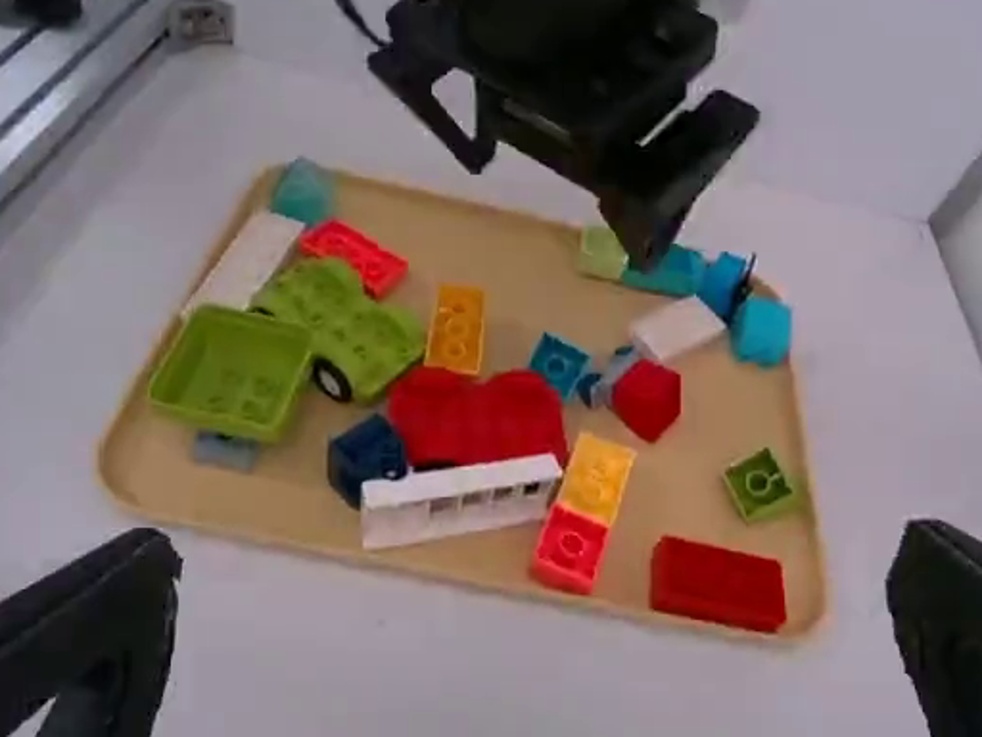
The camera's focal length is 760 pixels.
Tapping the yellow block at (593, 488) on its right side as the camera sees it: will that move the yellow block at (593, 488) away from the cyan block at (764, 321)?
yes
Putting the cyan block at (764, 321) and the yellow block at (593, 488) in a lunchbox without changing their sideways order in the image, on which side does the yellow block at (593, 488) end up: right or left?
left
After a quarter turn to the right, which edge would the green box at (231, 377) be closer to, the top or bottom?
top
